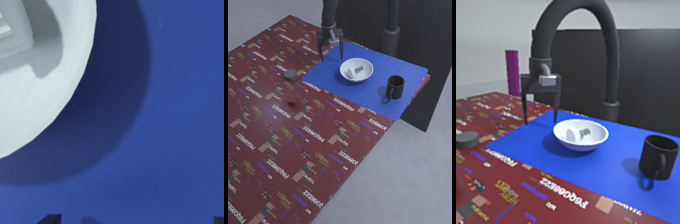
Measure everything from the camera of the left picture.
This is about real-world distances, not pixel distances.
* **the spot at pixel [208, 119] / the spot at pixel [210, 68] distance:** 3.1 cm
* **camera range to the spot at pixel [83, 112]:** 16.6 cm
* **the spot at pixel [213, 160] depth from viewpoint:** 16.5 cm
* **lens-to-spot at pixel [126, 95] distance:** 16.4 cm
